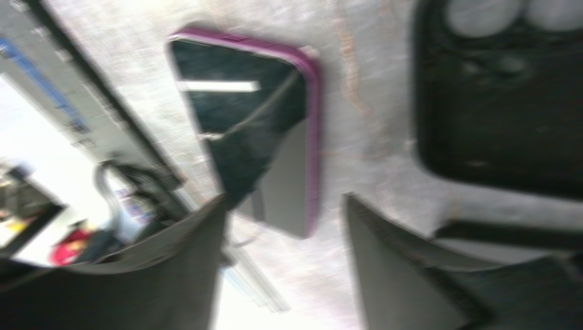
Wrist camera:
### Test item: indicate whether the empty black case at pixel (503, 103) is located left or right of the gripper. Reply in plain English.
To bring the tool in line with the empty black case at pixel (503, 103), nudge it right.

